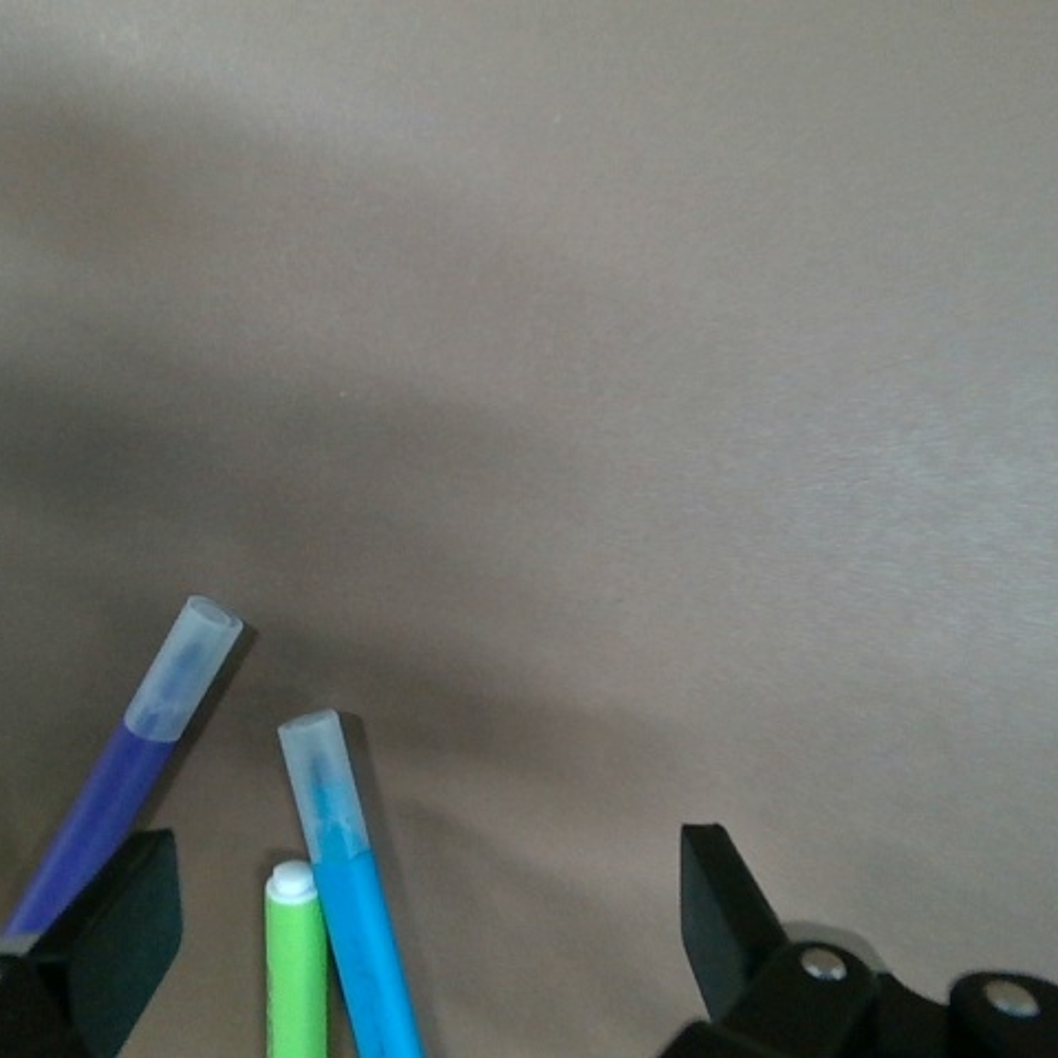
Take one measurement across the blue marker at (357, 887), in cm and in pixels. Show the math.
Real size: about 1.5 cm
Endpoints: (320, 897), (380, 881)
Size in the image = sqrt((380 - 320)^2 + (897 - 881)^2) = 62 px
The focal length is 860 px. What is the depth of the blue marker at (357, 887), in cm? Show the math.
Depth = focal length * real size / size in the image = 860 * 1.5 / 62 = 20.8 cm
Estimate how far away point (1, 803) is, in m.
0.231
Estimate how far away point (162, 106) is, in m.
0.213
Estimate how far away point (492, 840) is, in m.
0.214
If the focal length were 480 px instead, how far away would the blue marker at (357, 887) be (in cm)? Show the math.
Depth = focal length * real size / size in the image = 480 * 1.5 / 62 = 11.6 cm
